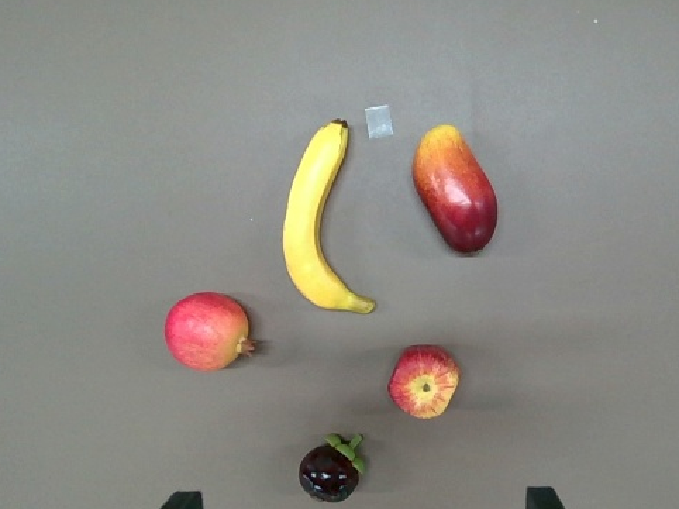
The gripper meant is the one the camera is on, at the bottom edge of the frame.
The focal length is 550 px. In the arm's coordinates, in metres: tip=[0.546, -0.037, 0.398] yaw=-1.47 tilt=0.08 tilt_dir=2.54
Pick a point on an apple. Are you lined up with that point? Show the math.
Apple: pixel (424, 374)
Going straight down, the gripper lands at: (414, 296)
Offset right in the picture: about 0.010 m
Offset up in the picture: about -0.065 m
Picture right, in the arm's axes = (cos(yaw), sin(yaw)) = (cos(-1.47), sin(-1.47)) = (0.101, -0.995)
Picture up, in the arm's axes = (-sin(yaw), cos(yaw)) = (0.995, 0.101)
Move = offset right * picture right + offset up * picture up = 0.010 * (0.101, -0.995) + (-0.065) * (0.995, 0.101) = (-0.064, -0.017) m
Target = tip + move = (0.546, -0.037) + (-0.064, -0.017) = (0.482, -0.054) m
Distance to move = sqrt((-0.064)^2 + (-0.017)^2) = 0.066 m
Lined up (within 0.02 m)? 0.066 >= 0.02, so no
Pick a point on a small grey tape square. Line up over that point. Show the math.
Small grey tape square: pixel (378, 116)
Going straight down, the gripper lands at: (414, 296)
Offset right in the picture: about -0.032 m
Offset up in the picture: about 0.180 m
Picture right, in the arm's axes = (cos(yaw), sin(yaw)) = (cos(-1.47), sin(-1.47)) = (0.101, -0.995)
Picture up, in the arm's axes = (-sin(yaw), cos(yaw)) = (0.995, 0.101)
Move = offset right * picture right + offset up * picture up = -0.032 * (0.101, -0.995) + 0.180 * (0.995, 0.101) = (0.176, 0.050) m
Target = tip + move = (0.546, -0.037) + (0.176, 0.050) = (0.722, 0.013) m
Distance to move = sqrt(0.176^2 + 0.050^2) = 0.183 m
Lined up before moving (within 0.02 m)? 0.183 >= 0.02, so no
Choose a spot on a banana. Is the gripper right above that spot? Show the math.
Banana: pixel (316, 281)
Going straight down, the gripper lands at: (414, 296)
Offset right in the picture: about -0.094 m
Offset up in the picture: about 0.021 m
Picture right, in the arm's axes = (cos(yaw), sin(yaw)) = (cos(-1.47), sin(-1.47)) = (0.101, -0.995)
Picture up, in the arm's axes = (-sin(yaw), cos(yaw)) = (0.995, 0.101)
Move = offset right * picture right + offset up * picture up = -0.094 * (0.101, -0.995) + 0.021 * (0.995, 0.101) = (0.011, 0.096) m
Target = tip + move = (0.546, -0.037) + (0.011, 0.096) = (0.557, 0.059) m
Distance to move = sqrt(0.011^2 + 0.096^2) = 0.097 m
Lined up (within 0.02 m)? 0.097 >= 0.02, so no
